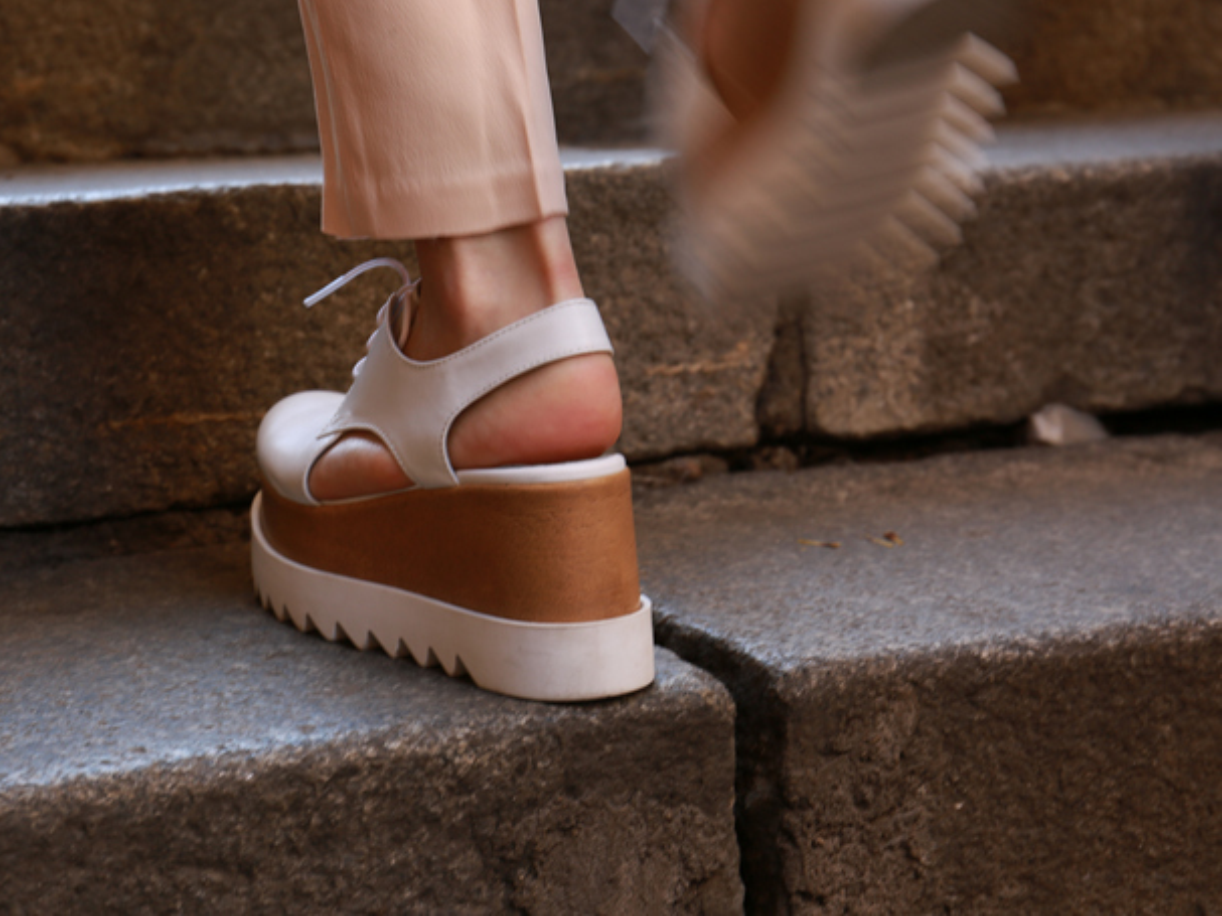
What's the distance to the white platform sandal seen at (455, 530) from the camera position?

~38.4 in

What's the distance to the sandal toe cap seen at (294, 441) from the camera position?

~42.3 in

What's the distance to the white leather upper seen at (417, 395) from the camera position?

~38.4 in

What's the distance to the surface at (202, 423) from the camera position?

~49.4 in

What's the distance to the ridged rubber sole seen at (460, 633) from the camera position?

~38.5 in

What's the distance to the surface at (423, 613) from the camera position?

~39.4 in

